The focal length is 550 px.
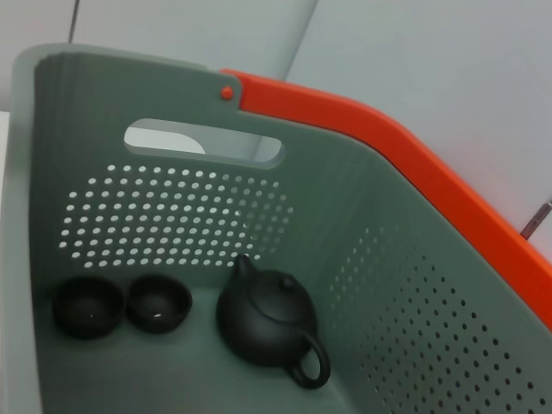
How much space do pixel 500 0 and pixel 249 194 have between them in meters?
0.219

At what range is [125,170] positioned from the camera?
35.6 centimetres

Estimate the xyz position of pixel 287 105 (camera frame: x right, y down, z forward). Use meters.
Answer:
(0.008, -0.069, 0.371)

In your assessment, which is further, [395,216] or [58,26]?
[58,26]

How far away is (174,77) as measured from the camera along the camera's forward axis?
32.4 centimetres

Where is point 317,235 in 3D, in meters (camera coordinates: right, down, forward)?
(0.034, 0.023, 0.442)

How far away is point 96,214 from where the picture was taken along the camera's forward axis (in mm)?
366

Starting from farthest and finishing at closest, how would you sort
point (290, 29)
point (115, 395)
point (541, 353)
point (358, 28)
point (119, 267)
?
point (290, 29), point (358, 28), point (119, 267), point (115, 395), point (541, 353)

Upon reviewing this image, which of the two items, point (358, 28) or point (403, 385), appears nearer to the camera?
point (403, 385)

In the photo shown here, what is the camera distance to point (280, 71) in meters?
0.653

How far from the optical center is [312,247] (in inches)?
17.67

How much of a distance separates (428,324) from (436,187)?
3.52 inches

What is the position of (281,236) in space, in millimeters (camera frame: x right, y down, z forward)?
(4, 23, 442)

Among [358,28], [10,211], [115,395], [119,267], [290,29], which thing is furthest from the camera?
[290,29]

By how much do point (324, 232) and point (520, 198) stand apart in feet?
0.494

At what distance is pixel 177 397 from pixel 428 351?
0.168 meters

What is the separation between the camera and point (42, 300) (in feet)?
1.245

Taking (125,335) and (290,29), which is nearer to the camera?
(125,335)

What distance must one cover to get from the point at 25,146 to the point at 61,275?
0.166 meters

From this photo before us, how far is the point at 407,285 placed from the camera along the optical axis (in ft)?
1.233

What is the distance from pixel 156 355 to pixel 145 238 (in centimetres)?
8.2

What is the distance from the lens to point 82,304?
1.255 ft

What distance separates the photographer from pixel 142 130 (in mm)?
637
